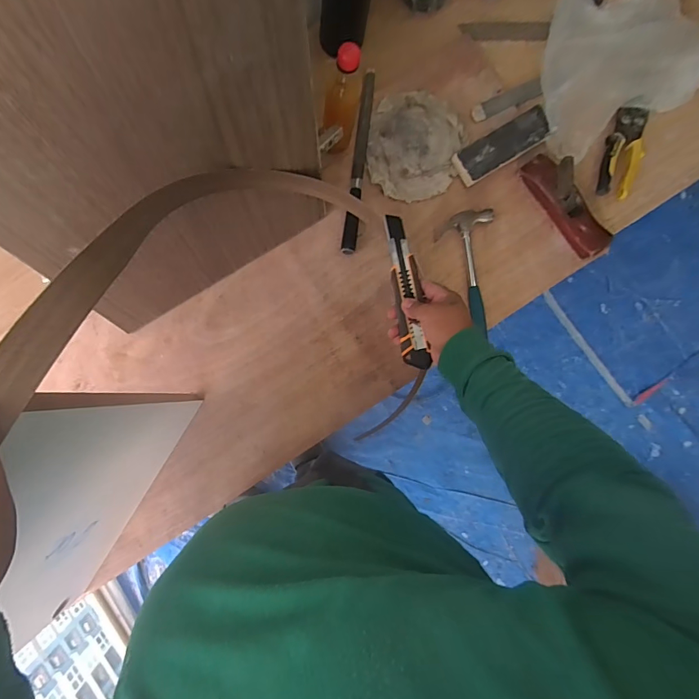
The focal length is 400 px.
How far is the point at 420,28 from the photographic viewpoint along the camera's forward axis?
788mm

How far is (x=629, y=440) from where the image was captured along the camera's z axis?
138.2 cm

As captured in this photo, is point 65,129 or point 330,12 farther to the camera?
point 330,12

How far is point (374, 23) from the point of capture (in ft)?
2.519

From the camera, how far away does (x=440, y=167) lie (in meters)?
0.753

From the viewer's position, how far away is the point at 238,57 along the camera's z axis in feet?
1.388

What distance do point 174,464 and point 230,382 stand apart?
170mm

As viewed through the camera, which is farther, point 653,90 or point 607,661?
point 653,90

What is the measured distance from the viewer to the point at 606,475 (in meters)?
0.338

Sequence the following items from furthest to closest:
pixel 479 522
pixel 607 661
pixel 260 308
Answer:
pixel 479 522 > pixel 260 308 > pixel 607 661

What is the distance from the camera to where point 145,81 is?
15.21 inches

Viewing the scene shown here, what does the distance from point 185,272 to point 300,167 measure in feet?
0.760

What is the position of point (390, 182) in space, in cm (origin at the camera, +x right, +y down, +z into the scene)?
(6.2, -28.0, 73.8)

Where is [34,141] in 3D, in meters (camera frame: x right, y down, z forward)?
(-0.293, -0.191, 0.360)

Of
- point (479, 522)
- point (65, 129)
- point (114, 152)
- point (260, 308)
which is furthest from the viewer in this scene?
point (479, 522)

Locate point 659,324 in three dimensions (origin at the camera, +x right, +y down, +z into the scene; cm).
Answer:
(98.7, -6.5, 145.1)

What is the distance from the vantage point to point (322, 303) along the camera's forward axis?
71.2cm

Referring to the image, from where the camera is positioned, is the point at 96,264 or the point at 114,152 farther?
the point at 114,152

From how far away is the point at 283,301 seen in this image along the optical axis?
69.9 cm

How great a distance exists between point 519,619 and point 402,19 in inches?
35.91

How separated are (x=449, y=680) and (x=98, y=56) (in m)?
0.498

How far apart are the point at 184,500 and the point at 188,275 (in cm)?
37.5

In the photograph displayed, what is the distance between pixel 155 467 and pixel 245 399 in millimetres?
193
